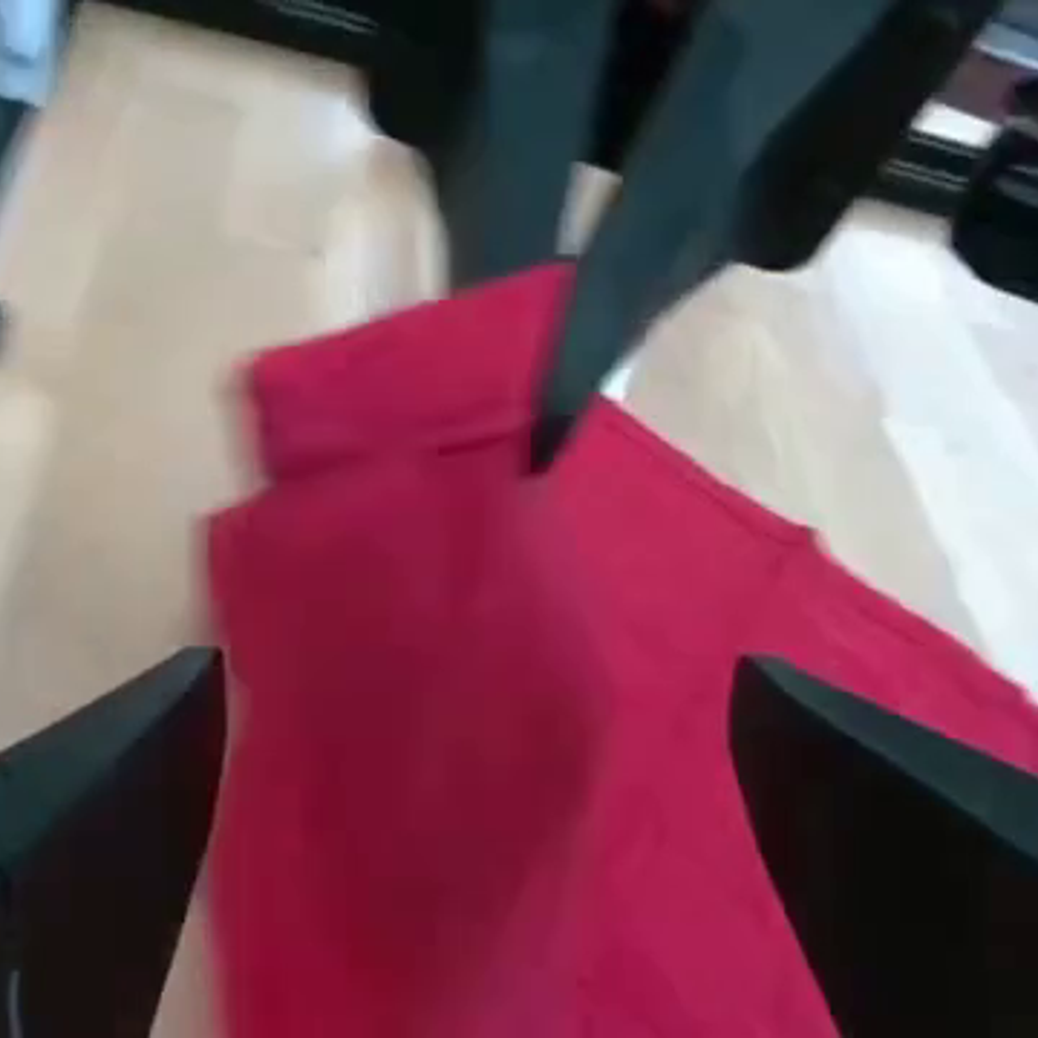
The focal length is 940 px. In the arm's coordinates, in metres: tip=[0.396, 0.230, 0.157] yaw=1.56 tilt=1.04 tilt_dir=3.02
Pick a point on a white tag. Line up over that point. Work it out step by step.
White tag: pixel (24, 61)
Going straight down, the gripper lands at: (308, 993)
Offset right in the picture ≈ -0.153 m
Offset up in the picture ≈ 0.364 m
Picture right, in the arm's axes = (cos(yaw), sin(yaw)) = (cos(1.56), sin(1.56)) = (0.011, 1.000)
Picture up, in the arm's axes = (-sin(yaw), cos(yaw)) = (-1.000, 0.011)
Move = offset right * picture right + offset up * picture up = -0.153 * (0.011, 1.000) + 0.364 * (-1.000, 0.011) = (-0.366, -0.149) m
Target = tip + move = (0.396, 0.230) + (-0.366, -0.149) = (0.030, 0.081) m
Distance to move = sqrt((-0.366)^2 + (-0.149)^2) = 0.395 m
Lined up before the move (within 0.02 m)? 0.395 >= 0.02, so no
